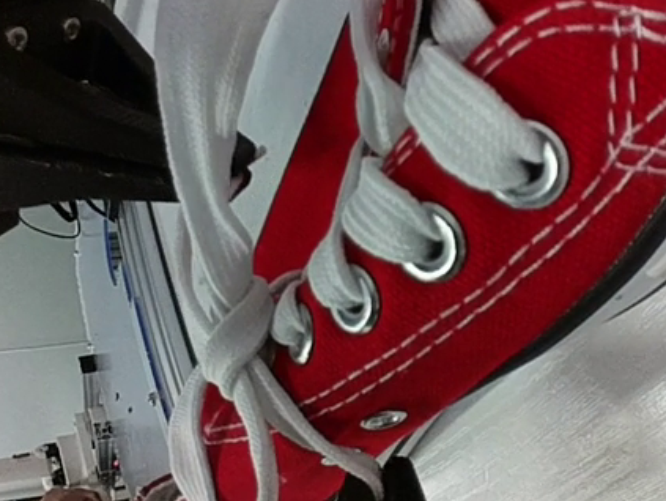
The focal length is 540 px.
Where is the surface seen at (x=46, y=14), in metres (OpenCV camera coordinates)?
(-0.078, -0.060, 0.121)

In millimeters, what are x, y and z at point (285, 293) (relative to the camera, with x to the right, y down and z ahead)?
(-8, 7, 91)

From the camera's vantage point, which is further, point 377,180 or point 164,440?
point 164,440

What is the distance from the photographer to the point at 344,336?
0.257ft

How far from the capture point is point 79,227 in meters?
0.82

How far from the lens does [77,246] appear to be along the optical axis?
2.853 feet

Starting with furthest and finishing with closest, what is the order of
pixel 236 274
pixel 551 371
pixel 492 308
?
1. pixel 551 371
2. pixel 236 274
3. pixel 492 308

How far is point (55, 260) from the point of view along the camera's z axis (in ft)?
4.96

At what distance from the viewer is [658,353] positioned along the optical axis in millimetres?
87

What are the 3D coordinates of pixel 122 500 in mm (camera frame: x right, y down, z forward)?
(-409, 480, 921)

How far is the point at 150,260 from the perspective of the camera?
14.90 inches

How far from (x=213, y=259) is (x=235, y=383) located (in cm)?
2.2

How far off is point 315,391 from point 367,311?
19 mm

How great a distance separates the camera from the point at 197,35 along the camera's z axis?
6.8 centimetres

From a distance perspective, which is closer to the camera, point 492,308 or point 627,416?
point 492,308

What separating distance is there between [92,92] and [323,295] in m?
0.07

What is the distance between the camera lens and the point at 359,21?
7.8 centimetres

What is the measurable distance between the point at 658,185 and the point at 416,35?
0.04 metres

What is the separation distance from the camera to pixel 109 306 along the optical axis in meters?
0.58

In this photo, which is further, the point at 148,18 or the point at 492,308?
the point at 148,18

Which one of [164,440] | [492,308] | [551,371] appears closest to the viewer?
[492,308]

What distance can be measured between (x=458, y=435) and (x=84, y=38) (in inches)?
5.86

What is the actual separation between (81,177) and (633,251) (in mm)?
107
